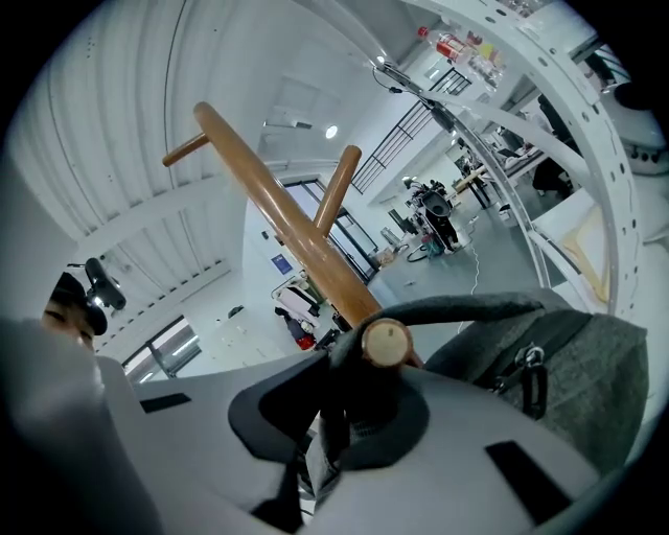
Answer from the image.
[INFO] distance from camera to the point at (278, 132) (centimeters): 313.0
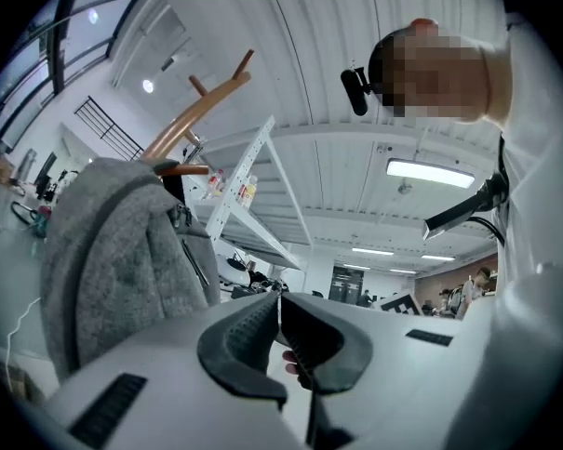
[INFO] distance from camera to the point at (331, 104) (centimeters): 117.5
